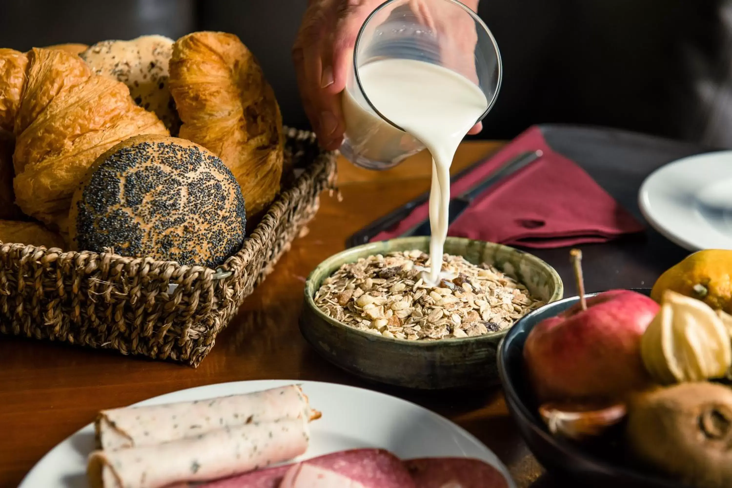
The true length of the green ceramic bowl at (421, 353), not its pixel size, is 138 millimetres.
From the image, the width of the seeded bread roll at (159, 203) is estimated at 99 millimetres.
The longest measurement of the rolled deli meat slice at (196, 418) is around 103 millimetres.
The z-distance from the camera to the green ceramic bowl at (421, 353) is 565 millimetres.
